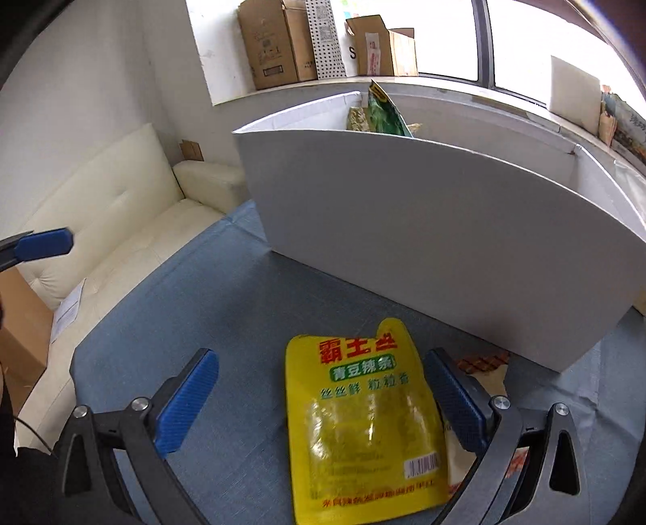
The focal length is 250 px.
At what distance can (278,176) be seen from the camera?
0.158 meters

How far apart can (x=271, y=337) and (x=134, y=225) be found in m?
1.144

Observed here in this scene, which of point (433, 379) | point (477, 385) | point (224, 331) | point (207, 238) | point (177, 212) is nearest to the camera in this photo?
point (477, 385)

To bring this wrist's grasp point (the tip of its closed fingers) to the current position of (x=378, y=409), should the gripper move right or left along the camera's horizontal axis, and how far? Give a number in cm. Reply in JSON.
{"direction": "right", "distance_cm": 3.0}

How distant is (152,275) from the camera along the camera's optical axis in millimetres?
247

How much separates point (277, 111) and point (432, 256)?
0.561 meters

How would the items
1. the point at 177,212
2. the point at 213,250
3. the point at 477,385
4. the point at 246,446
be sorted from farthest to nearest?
the point at 177,212 > the point at 213,250 > the point at 246,446 > the point at 477,385

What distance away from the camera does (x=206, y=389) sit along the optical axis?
92 mm

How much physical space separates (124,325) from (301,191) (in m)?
0.226

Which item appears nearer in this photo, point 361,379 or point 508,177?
point 508,177

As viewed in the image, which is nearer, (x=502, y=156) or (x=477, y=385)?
(x=477, y=385)

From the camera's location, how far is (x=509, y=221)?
0.276 feet

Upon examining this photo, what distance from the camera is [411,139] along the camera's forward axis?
90 millimetres

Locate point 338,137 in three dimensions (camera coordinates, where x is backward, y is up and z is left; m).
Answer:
(-0.110, 0.072, -0.010)

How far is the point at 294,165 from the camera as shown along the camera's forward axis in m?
0.142

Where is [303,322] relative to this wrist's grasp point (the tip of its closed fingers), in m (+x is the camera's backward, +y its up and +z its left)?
(-0.048, 0.005, 0.012)

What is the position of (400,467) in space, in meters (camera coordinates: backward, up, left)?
(-0.095, -0.097, -0.042)

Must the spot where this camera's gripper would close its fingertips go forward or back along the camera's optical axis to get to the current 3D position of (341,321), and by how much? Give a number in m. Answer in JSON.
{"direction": "forward", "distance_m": 0.045}

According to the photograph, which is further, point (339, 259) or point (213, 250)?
point (213, 250)

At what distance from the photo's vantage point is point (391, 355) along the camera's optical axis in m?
0.126

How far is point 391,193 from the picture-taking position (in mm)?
117

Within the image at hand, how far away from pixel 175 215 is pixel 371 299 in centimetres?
103.2

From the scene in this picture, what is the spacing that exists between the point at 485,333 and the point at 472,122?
0.225 meters

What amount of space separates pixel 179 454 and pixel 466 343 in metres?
0.209

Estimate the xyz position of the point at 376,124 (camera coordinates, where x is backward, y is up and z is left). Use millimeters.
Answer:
(-143, 106, -40)

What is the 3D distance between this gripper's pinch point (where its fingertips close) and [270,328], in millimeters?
61

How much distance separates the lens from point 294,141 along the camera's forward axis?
12.8cm
